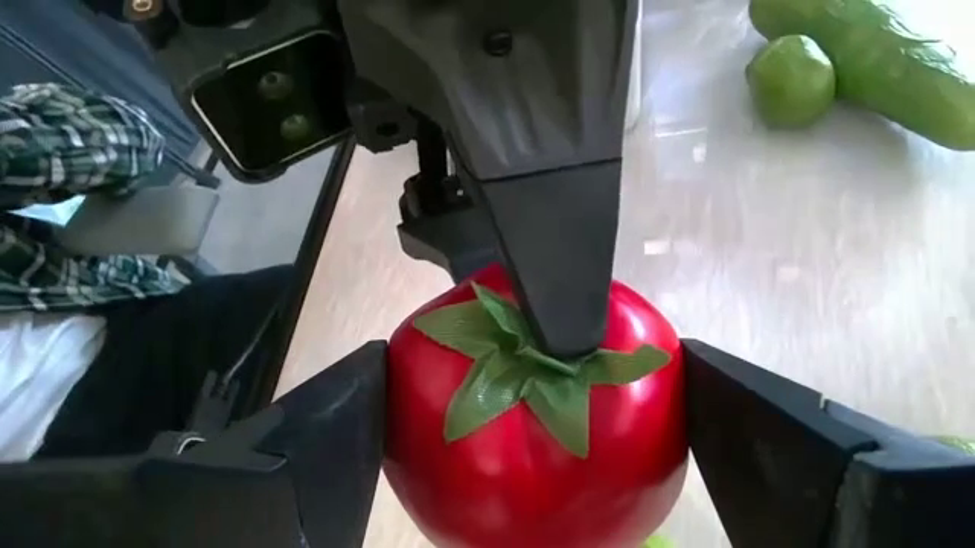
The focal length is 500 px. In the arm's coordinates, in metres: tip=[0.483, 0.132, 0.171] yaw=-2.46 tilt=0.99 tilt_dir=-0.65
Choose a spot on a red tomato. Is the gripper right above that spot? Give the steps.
Red tomato: at (495, 489)
Spot straight below the gripper: (543, 359)
Gap right in the picture ≈ -0.007 m
Gap up in the picture ≈ -0.029 m
Picture right, in the arm's axes = (cos(yaw), sin(yaw)) = (cos(-2.46), sin(-2.46)) = (-0.777, -0.630)
Picture up, in the arm's axes = (-sin(yaw), cos(yaw)) = (0.630, -0.777)
Move = gap right * picture right + gap up * picture up = -0.007 * (-0.777, -0.630) + (-0.029) * (0.630, -0.777) = (-0.013, 0.027) m
New position = tip + move = (0.483, 0.132) + (-0.013, 0.027) = (0.470, 0.159) m
Distance to move = sqrt((-0.013)^2 + 0.027^2) = 0.030 m
Lined up (within 0.02 m)? 0.030 >= 0.02, so no
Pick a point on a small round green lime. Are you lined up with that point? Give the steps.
Small round green lime: at (789, 75)
Spot straight below the gripper: (543, 359)
Gap right in the picture ≈ 0.126 m
Gap up in the picture ≈ 0.209 m
Picture right, in the arm's axes = (cos(yaw), sin(yaw)) = (cos(-2.46), sin(-2.46)) = (-0.777, -0.630)
Picture up, in the arm's axes = (-sin(yaw), cos(yaw)) = (0.630, -0.777)
Move = gap right * picture right + gap up * picture up = 0.126 * (-0.777, -0.630) + 0.209 * (0.630, -0.777) = (0.034, -0.242) m
New position = tip + move = (0.483, 0.132) + (0.034, -0.242) = (0.517, -0.110) m
Distance to move = sqrt(0.034^2 + (-0.242)^2) = 0.244 m
Lined up (within 0.02 m)? 0.244 >= 0.02, so no
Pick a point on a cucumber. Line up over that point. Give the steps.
Cucumber: at (905, 76)
Spot straight below the gripper: (543, 359)
Gap right in the picture ≈ 0.177 m
Gap up in the picture ≈ 0.188 m
Picture right, in the arm's axes = (cos(yaw), sin(yaw)) = (cos(-2.46), sin(-2.46)) = (-0.777, -0.630)
Picture up, in the arm's axes = (-sin(yaw), cos(yaw)) = (0.630, -0.777)
Move = gap right * picture right + gap up * picture up = 0.177 * (-0.777, -0.630) + 0.188 * (0.630, -0.777) = (-0.019, -0.258) m
New position = tip + move = (0.483, 0.132) + (-0.019, -0.258) = (0.464, -0.126) m
Distance to move = sqrt((-0.019)^2 + (-0.258)^2) = 0.259 m
Lined up to begin with (within 0.02 m)? 0.259 >= 0.02, so no
